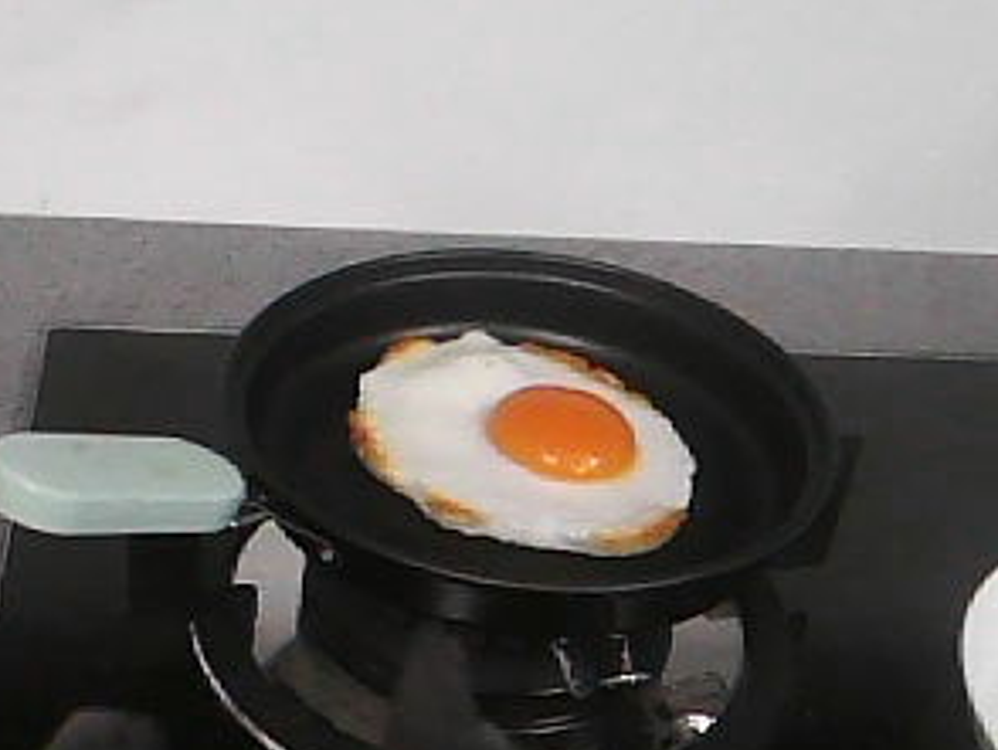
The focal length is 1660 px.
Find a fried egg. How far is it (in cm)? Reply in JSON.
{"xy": [517, 442], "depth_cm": 45.0}
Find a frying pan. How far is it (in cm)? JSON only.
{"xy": [738, 398], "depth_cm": 47.0}
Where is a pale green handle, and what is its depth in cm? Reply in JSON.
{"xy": [49, 483], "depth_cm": 35.5}
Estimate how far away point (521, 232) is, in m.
0.724
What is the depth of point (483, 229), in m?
0.722
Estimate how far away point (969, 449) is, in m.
0.599
